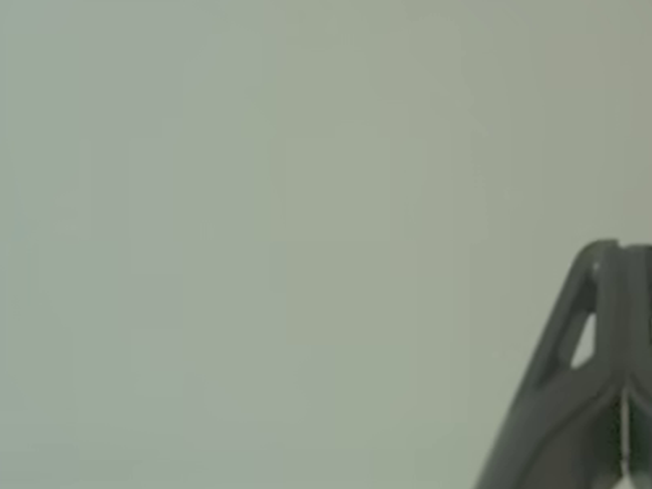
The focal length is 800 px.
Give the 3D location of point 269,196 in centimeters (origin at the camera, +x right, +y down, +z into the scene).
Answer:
(-4.4, -4.0, 71.8)

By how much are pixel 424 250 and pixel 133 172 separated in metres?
0.243

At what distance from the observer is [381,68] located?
641 mm

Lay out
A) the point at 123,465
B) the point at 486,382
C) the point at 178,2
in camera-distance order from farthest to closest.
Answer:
the point at 123,465 → the point at 486,382 → the point at 178,2

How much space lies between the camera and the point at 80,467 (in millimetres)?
933

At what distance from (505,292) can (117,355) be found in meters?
0.363

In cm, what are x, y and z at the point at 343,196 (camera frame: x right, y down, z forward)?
(1.6, -4.0, 70.8)

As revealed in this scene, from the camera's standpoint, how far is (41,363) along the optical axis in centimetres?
85.4

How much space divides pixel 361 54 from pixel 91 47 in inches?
7.77

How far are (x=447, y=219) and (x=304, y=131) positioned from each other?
140mm

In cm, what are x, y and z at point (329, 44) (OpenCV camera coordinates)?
(0.3, -15.4, 63.8)

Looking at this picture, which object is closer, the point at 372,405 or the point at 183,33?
the point at 183,33

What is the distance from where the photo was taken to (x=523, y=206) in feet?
2.243

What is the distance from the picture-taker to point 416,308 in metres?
0.759

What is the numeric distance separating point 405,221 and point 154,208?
0.205 metres

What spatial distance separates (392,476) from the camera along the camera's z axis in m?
0.883

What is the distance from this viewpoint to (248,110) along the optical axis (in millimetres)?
679

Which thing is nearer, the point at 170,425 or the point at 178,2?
the point at 178,2

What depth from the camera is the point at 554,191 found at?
67.1 cm

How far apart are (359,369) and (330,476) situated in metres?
0.153

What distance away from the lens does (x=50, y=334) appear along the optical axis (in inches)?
32.81

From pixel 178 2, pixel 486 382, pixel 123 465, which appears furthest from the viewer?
pixel 123 465

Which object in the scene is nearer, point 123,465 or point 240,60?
point 240,60
